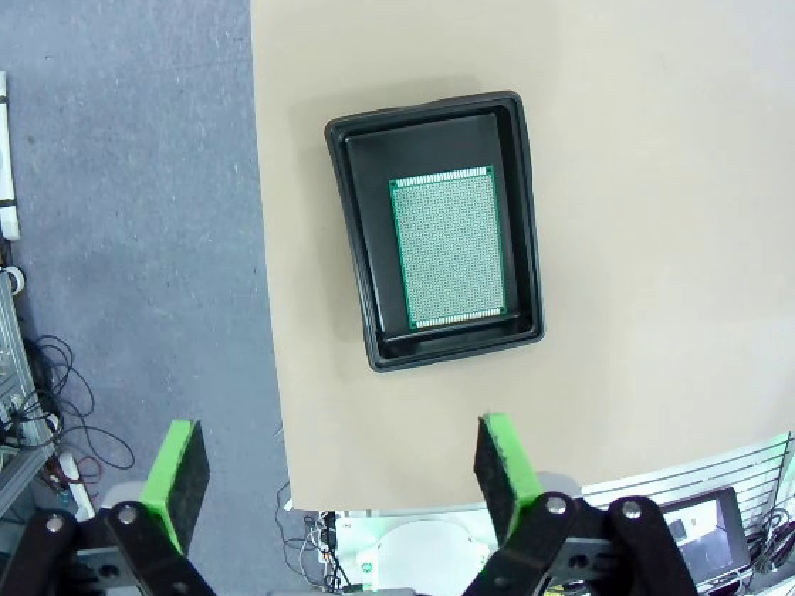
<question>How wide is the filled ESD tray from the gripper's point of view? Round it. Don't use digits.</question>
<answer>thirteen centimetres</answer>
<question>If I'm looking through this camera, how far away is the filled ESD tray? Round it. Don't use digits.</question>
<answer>thirty-seven centimetres</answer>
